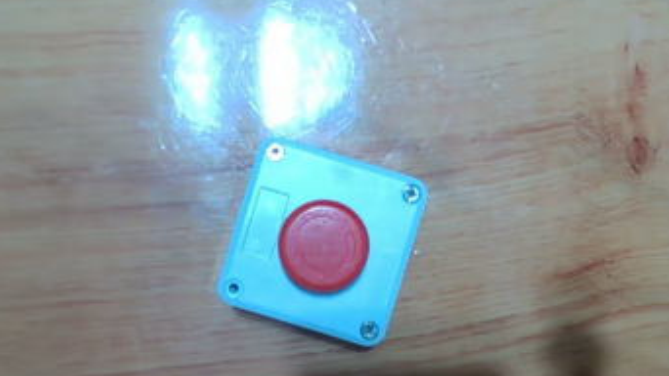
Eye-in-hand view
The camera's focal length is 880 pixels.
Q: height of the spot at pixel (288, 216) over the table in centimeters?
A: Its height is 8.5 centimetres.
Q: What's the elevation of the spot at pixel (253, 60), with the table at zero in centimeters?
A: Its height is 0.0 centimetres.
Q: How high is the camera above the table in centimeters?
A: The camera is at 42.8 centimetres.
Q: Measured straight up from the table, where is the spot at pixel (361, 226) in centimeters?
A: Its height is 8.7 centimetres.
